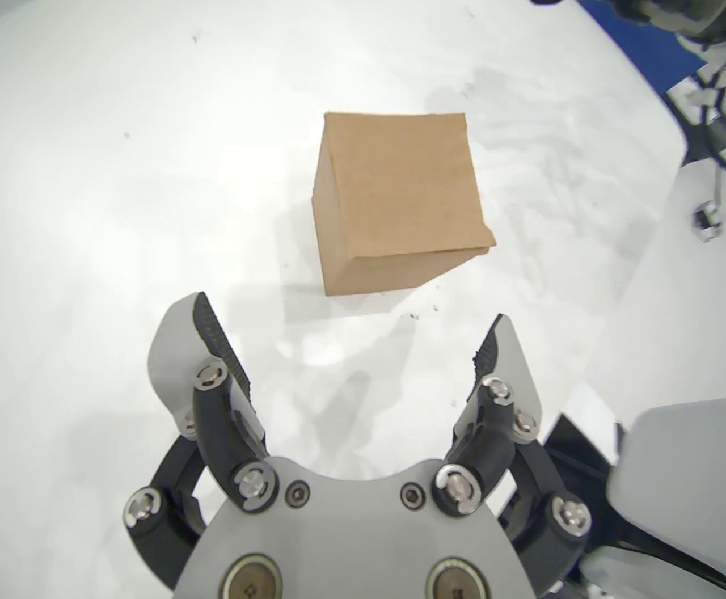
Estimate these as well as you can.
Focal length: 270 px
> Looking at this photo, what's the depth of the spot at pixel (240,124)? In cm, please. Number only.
21
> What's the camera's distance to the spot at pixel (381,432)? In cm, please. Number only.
19
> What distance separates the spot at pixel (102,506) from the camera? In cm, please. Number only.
15
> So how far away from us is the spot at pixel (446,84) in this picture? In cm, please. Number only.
27
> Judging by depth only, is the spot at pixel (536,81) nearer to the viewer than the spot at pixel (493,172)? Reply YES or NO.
NO
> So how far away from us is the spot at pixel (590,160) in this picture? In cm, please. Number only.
31
